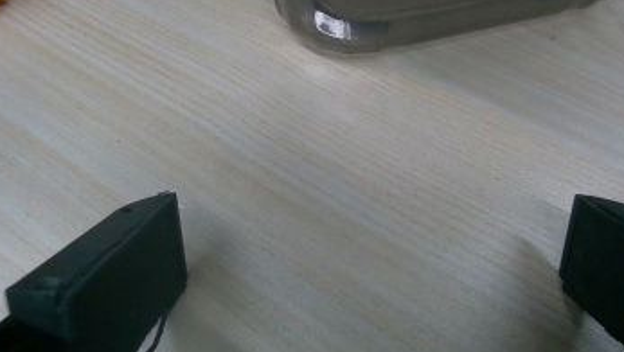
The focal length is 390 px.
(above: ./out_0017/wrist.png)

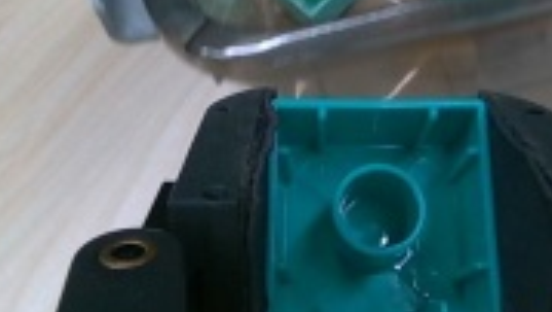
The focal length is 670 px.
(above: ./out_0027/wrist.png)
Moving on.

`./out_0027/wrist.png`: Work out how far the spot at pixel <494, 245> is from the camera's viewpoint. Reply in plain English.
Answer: Estimated at 3.6 in.
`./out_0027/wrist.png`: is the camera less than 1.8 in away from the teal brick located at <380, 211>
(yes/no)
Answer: no
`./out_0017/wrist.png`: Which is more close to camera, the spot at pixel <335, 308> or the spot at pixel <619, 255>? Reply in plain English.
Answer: The spot at pixel <619, 255> is closer.
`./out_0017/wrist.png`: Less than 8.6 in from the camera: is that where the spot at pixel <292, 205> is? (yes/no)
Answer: yes
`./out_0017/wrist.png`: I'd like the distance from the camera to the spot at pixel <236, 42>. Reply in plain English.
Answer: Approximately 5.3 in.
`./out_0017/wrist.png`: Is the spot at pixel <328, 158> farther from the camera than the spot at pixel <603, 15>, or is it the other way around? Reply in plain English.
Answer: The spot at pixel <603, 15> is further.
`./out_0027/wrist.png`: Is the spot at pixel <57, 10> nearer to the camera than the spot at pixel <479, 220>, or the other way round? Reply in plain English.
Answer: The spot at pixel <479, 220>.
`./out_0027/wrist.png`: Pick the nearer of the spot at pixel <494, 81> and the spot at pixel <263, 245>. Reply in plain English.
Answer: I'd say the spot at pixel <263, 245>.
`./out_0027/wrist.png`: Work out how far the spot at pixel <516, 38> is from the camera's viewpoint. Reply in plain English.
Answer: That's 6.8 in.
